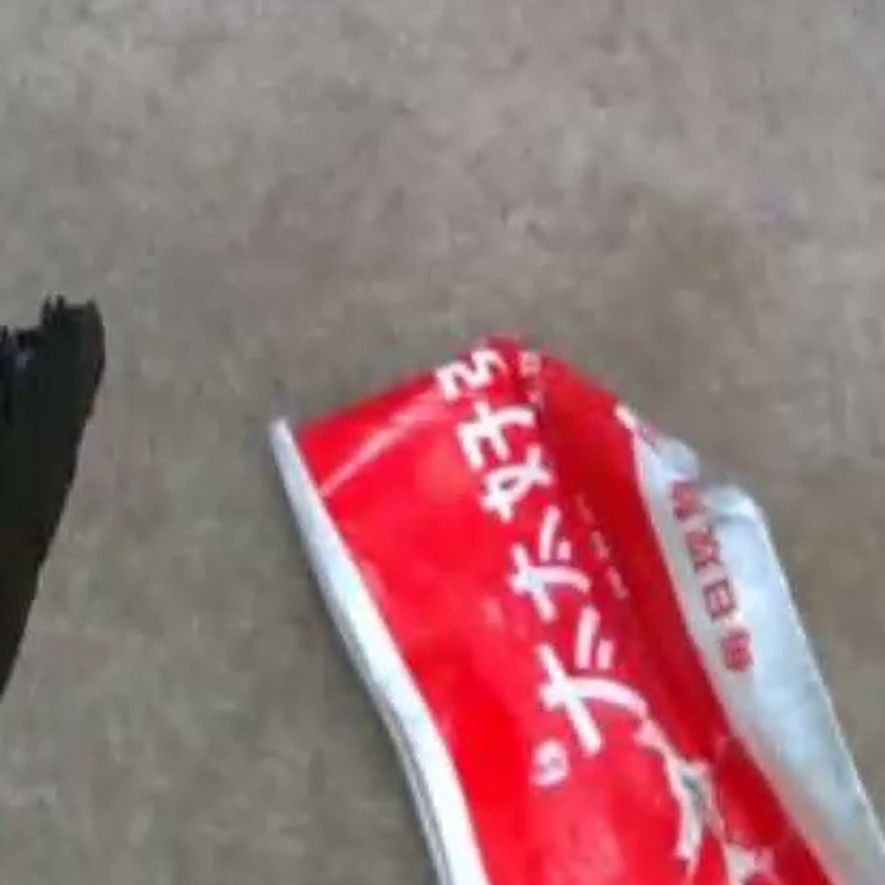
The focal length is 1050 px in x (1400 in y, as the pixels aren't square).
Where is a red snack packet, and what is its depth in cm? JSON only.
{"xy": [564, 613], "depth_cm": 24.3}
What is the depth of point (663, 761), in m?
0.235
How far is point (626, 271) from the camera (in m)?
0.301
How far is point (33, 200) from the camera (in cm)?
24.5
